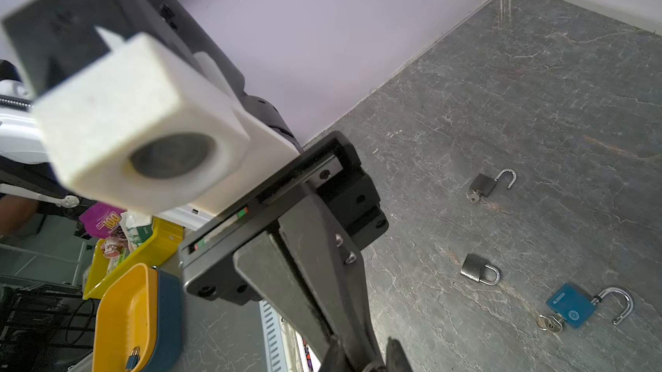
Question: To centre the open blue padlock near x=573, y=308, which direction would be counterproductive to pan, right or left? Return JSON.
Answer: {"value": "left"}

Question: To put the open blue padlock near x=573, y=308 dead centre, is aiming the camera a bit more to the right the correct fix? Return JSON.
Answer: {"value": "yes"}

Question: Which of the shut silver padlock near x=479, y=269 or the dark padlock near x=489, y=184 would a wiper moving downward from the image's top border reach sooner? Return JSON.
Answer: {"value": "the dark padlock"}

